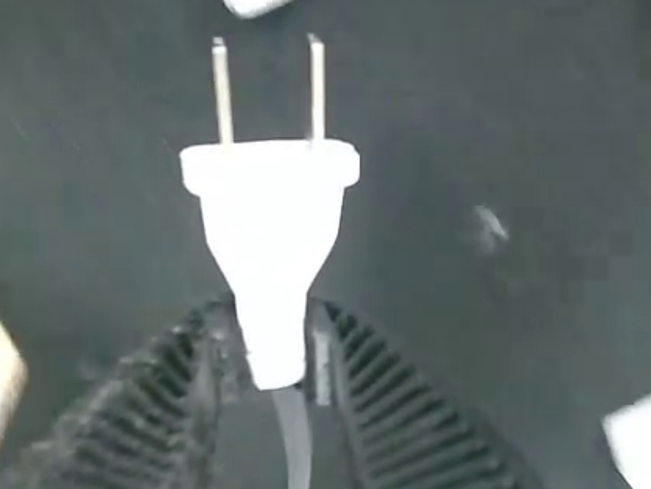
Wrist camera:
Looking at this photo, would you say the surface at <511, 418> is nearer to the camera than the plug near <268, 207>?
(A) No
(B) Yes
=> A
